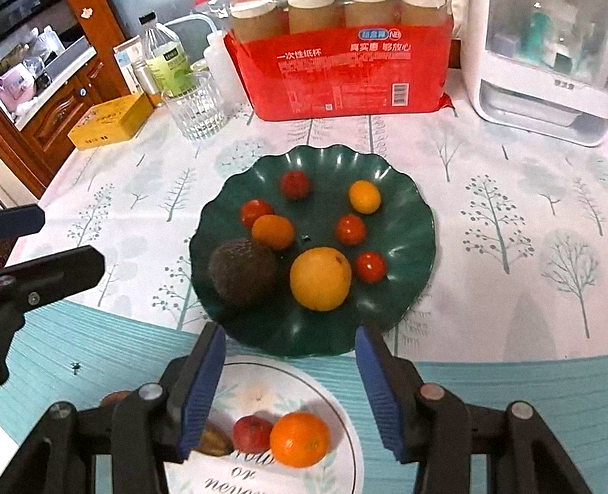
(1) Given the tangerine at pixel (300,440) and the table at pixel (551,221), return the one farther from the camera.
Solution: table
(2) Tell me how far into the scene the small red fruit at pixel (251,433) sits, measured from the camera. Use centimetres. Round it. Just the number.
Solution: 21
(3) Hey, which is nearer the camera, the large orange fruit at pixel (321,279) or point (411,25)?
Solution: large orange fruit at pixel (321,279)
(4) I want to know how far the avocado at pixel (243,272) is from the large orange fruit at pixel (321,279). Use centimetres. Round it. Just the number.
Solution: 6
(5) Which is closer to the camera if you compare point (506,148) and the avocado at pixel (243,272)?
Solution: avocado at pixel (243,272)
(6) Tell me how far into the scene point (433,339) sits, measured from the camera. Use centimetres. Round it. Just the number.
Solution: 25
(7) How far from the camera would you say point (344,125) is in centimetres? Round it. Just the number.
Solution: 42
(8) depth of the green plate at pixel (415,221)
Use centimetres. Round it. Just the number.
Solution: 30
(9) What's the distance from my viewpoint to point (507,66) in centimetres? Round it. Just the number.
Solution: 29
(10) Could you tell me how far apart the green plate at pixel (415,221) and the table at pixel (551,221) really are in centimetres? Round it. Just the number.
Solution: 18
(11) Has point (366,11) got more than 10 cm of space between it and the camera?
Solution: Yes.
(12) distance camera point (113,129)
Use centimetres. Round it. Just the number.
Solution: 50
